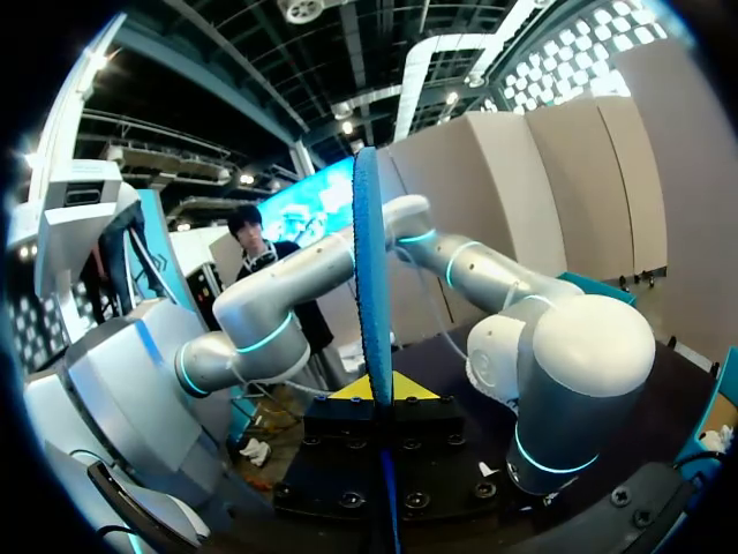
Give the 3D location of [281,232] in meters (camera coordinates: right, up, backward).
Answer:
(-0.806, 0.403, -1.752)

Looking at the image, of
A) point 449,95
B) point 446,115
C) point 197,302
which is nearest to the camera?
point 197,302

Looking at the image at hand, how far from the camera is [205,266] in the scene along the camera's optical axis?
2.120 meters

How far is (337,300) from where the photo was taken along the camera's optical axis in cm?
227.0

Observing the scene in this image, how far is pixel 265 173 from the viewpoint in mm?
5490

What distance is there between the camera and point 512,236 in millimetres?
1621

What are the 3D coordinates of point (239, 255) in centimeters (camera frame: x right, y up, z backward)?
(-146.7, 28.6, -212.3)

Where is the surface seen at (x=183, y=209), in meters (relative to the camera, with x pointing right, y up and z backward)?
(-4.750, 1.761, -4.070)

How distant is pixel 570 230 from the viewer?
5.812 ft

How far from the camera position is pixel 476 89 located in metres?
4.375

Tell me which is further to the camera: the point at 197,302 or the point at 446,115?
the point at 446,115

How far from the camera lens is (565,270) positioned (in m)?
1.949

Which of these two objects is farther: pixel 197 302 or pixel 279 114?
pixel 279 114

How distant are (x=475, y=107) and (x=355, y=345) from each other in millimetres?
6363

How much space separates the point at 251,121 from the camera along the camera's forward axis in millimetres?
3835

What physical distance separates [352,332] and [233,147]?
5.305 meters

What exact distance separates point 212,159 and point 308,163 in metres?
2.478

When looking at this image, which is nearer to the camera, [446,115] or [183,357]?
[183,357]

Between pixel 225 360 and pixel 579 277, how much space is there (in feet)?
3.549

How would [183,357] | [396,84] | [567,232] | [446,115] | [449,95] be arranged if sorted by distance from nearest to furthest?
[183,357], [567,232], [396,84], [449,95], [446,115]

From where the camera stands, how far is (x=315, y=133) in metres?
5.254

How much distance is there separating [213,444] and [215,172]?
20.404ft

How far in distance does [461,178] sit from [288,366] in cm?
174.0
